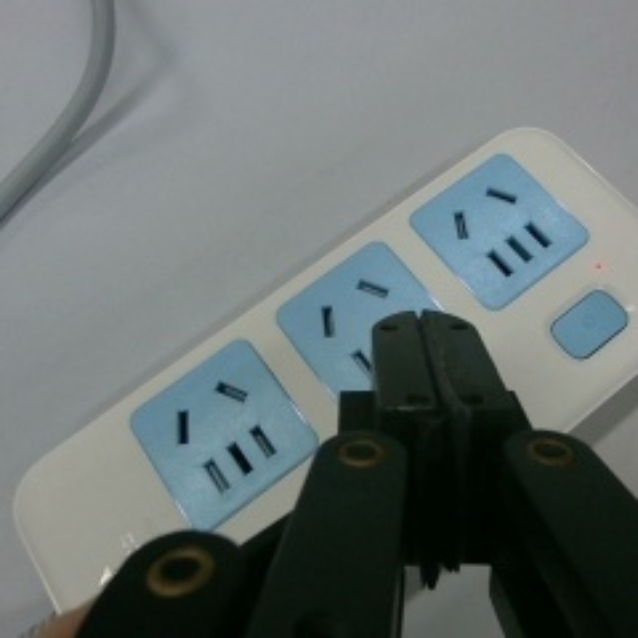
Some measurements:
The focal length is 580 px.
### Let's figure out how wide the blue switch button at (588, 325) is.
1 cm

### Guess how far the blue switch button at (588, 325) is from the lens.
Approximately 14 cm.

